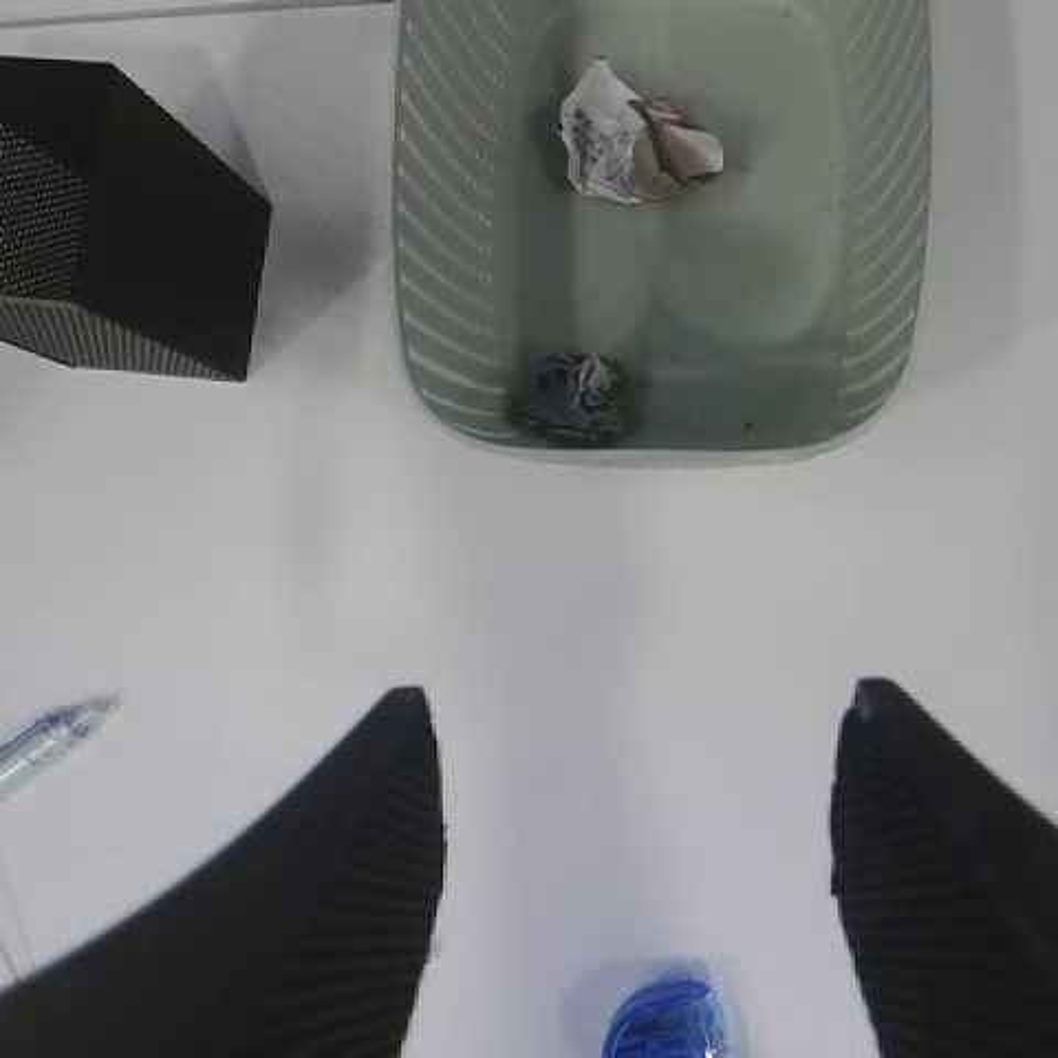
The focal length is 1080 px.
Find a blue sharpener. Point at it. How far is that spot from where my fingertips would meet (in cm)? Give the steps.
Where the fingertips would meet: at (628, 713), depth ≈ 12.1 cm
Blue sharpener: at (662, 1026), depth ≈ 35.6 cm
Forward = object depth − fingertip depth = 35.6 − 12.1 = 23.5 cm
Right of the fingertips ≈ 0.9 cm
Down from the fingertips ≈ 15.1 cm
Straight-line distance = √(forward² + right² + down²) = √(23.5² + 0.9² + 15.1²) = 27.9 cm
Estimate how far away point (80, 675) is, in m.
0.403
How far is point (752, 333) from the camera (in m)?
0.395
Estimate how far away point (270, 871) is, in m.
0.081
